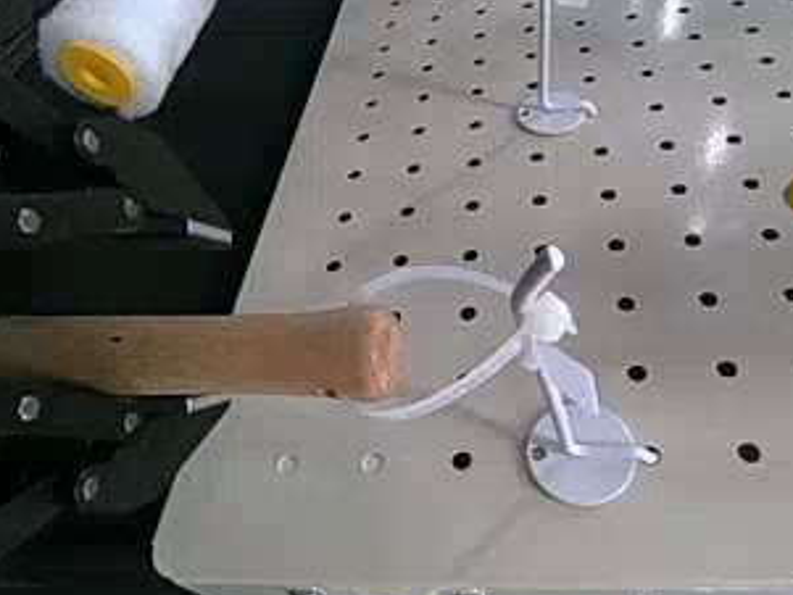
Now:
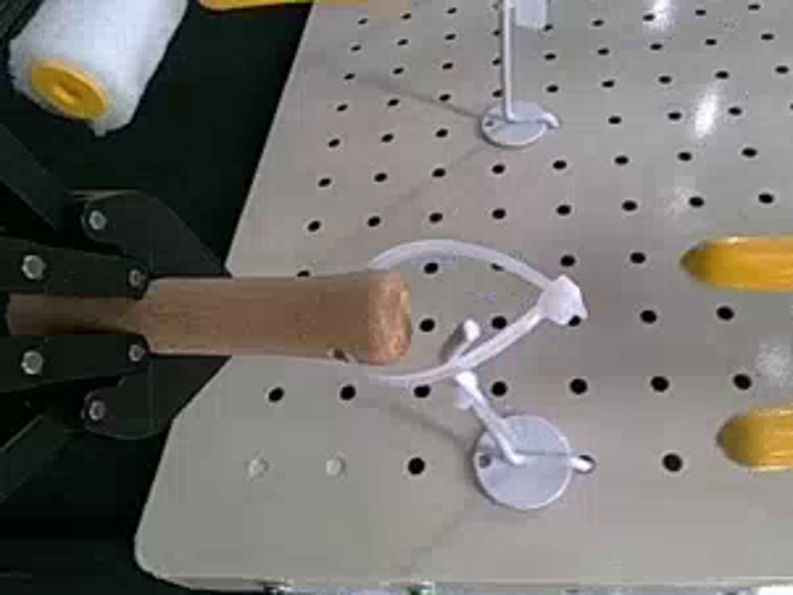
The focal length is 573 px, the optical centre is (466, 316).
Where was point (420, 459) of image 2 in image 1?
[466, 453]
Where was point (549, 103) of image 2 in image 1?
[586, 93]
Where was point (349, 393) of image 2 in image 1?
hidden
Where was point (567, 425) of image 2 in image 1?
[629, 415]
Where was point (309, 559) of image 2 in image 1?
[345, 563]
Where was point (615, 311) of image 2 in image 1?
[671, 295]
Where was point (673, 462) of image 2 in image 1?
[749, 452]
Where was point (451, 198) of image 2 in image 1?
[488, 187]
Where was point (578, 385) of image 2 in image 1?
[636, 373]
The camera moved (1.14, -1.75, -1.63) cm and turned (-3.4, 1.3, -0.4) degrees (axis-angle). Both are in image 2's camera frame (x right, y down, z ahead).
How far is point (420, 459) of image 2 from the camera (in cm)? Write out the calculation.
Same point in image 1: (466, 453)
Lens distortion: small
Without the rotation = (466, 453) rotated by (3.4, -1.3, 0.4) degrees = (452, 417)
Shift in y = 417 - 459 = -42 px
Pixels from centre = 417 - 316 = 101 px
Depth = (focal length × move down - pixels from centre × move ahead) / shift = (573 × (-1.75) - 101 × (-1.63)) / (-42) = (-1002.75 - (-164.63)) / (-42) = -838.12 / (-42) = 20.0 cm
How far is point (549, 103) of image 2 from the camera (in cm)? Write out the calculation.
Same point in image 1: (586, 93)
Lens distortion: small
Without the rotation = (586, 93) rotated by (3.4, -1.3, 0.4) degrees = (577, 55)
Shift in y = 55 - 103 = -48 px
Pixels from centre = 55 - 316 = -261 px
Depth = (focal length × move down - pixels from centre × move ahead) / shift = (573 × (-1.75) - (-261) × (-1.63)) / (-48) = (-1002.75 - 425.43) / (-48) = -1428.18 / (-48) = 29.8 cm
